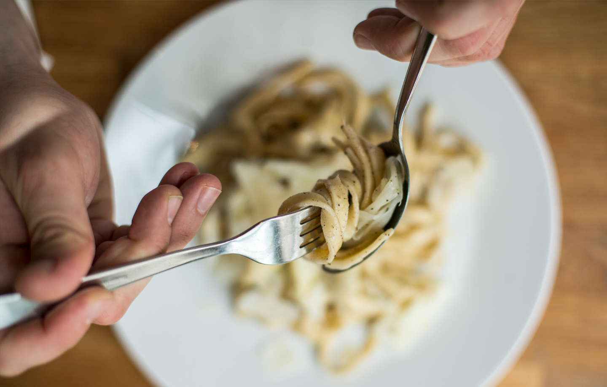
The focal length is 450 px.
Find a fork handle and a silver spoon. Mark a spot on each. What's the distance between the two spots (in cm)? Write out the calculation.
Fork handle: at (152, 266), depth ≈ 19.7 cm
Silver spoon: at (397, 129), depth ≈ 24.6 cm
Gap in the image plane ≈ 13.3 cm
Depth gap = 24.6 − 19.7 = 4.9 cm
Distance = √(gap in the image plane² + depth gap²) = √(13.3² + 4.9²) = 14.2 cm
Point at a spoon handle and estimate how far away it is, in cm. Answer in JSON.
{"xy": [412, 78], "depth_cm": 23.3}
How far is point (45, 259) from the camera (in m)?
0.181
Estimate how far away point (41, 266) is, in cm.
17.8
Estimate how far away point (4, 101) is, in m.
0.244
